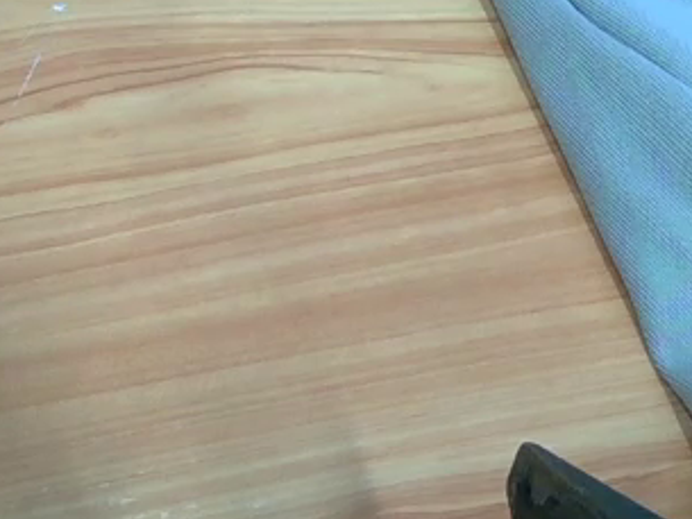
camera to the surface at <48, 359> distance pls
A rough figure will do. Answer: The camera is 20 centimeters from the surface at <48, 359>.
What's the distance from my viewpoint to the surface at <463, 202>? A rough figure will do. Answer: Around 25 centimeters.
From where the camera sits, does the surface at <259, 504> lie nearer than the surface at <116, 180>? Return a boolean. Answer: True
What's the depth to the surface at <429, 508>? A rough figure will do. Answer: Maybe 21 centimeters.
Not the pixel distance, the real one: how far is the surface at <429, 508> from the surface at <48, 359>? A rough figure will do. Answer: 9 centimeters
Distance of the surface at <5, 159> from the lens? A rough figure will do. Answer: It's roughly 22 centimeters from the lens.
